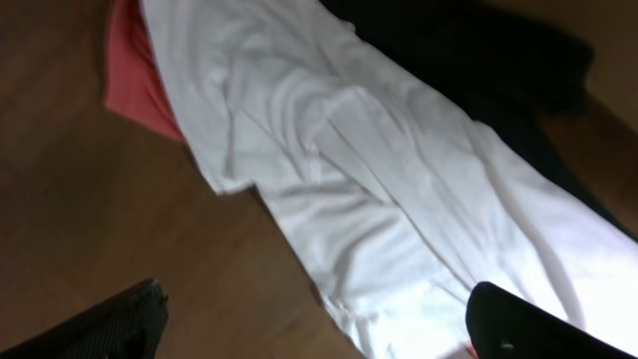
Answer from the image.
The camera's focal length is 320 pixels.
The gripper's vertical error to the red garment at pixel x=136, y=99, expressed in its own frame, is 1.7cm up.
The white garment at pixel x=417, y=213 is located 20.0cm from the end effector's fingertips.
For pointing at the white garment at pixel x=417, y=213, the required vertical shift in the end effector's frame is down.
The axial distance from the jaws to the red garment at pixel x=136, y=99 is 21.4cm.
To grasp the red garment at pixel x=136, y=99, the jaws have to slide left.
